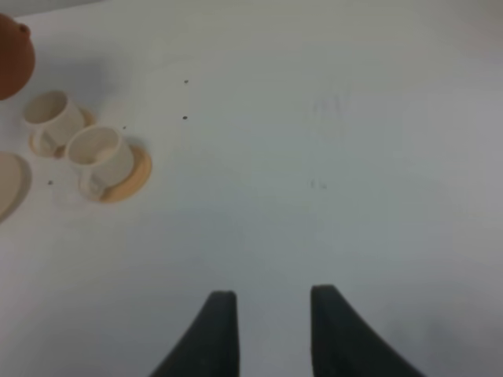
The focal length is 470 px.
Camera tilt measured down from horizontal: 51°
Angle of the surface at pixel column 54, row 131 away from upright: 3°
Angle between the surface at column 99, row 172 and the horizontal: 88°
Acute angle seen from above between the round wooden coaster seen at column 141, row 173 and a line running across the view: 71°
